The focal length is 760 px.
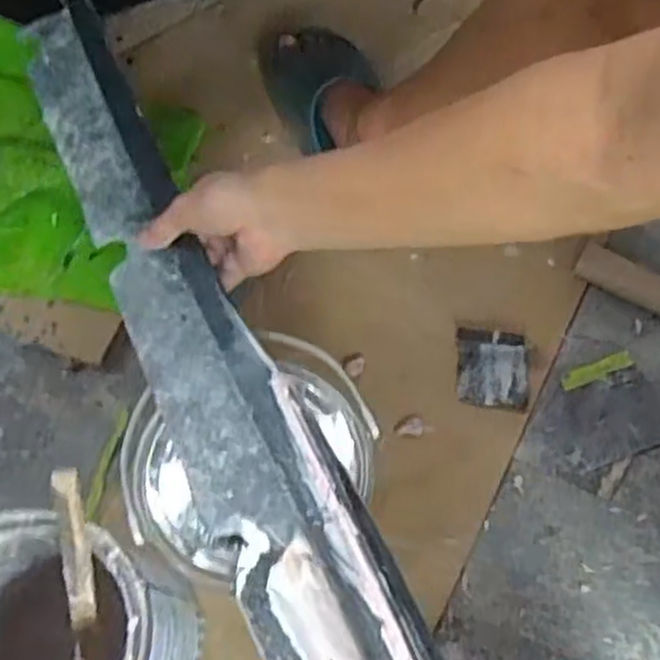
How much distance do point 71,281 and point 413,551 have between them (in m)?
0.428

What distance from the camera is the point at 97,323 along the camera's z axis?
75.8 cm

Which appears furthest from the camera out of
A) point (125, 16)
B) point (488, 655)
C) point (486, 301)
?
point (125, 16)

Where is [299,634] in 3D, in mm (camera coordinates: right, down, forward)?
(-18, 184, 450)

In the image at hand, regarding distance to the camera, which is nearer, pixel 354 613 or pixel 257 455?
pixel 354 613

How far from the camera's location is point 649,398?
0.739 m

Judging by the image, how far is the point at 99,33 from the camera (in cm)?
68.4

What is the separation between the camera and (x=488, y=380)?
74.1 centimetres

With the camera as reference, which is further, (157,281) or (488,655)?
(488,655)

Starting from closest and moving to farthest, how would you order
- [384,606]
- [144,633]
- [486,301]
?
[384,606], [144,633], [486,301]

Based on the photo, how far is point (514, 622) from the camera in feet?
2.174

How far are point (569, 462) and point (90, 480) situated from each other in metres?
0.465

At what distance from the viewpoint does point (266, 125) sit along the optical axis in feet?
2.827

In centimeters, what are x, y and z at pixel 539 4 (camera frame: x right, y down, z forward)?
(14.3, -21.9, 51.3)

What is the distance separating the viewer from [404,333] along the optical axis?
0.763 metres

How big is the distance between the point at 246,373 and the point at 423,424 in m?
0.272

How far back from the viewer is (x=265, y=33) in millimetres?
872

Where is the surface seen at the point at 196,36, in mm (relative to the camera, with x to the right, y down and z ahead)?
(-157, -348, 928)

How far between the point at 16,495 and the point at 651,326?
0.649 m

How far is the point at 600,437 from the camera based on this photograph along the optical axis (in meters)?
0.723

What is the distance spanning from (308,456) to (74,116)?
1.252 ft

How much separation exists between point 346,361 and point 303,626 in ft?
1.106

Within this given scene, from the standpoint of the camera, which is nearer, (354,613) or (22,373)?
(354,613)
